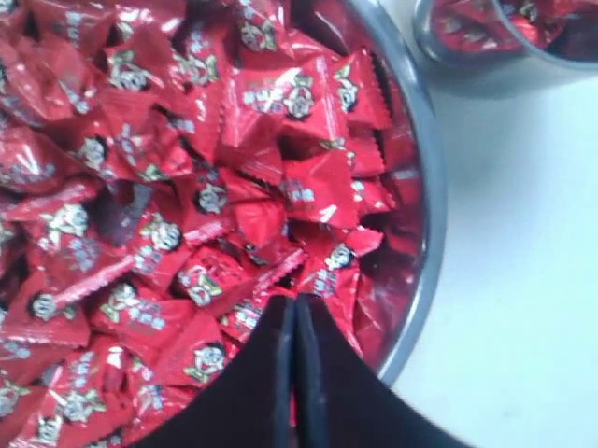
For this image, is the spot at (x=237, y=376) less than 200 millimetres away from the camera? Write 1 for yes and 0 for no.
1

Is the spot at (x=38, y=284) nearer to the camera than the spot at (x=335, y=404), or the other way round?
spot at (x=335, y=404)

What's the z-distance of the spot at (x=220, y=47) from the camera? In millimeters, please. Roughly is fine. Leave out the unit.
166

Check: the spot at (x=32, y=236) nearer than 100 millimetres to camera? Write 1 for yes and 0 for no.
0

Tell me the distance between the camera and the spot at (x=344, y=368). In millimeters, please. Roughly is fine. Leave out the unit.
81

